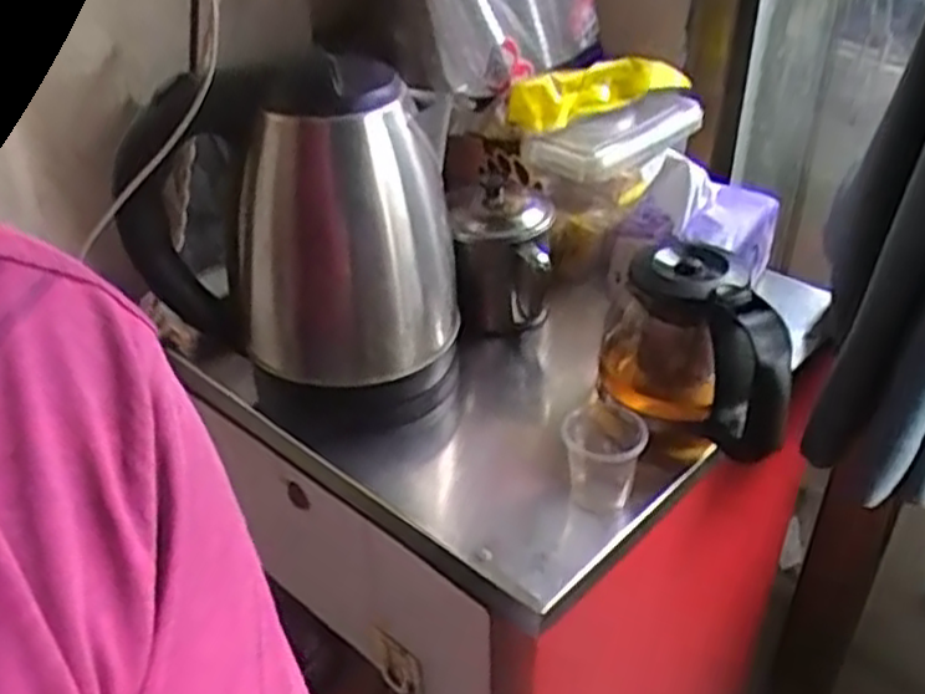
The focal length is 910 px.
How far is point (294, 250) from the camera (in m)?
0.553
